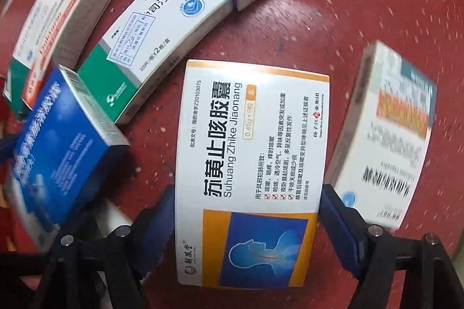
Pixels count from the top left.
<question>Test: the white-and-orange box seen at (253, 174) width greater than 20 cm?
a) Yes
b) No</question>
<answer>b</answer>
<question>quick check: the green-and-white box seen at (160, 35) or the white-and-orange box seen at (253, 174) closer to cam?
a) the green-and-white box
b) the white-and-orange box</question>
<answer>b</answer>
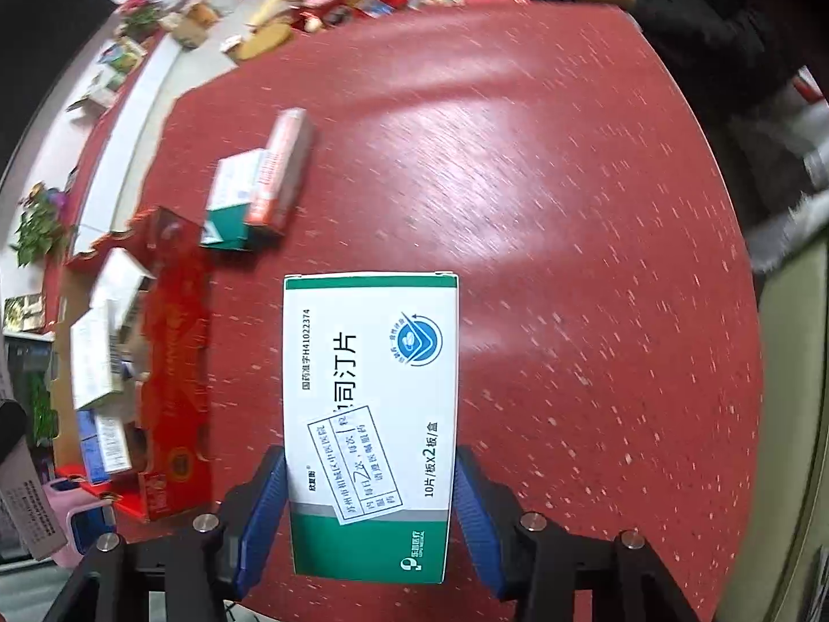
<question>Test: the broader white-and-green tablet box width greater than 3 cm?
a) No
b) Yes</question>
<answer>b</answer>
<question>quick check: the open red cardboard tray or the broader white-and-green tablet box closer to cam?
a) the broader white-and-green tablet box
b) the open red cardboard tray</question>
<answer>a</answer>
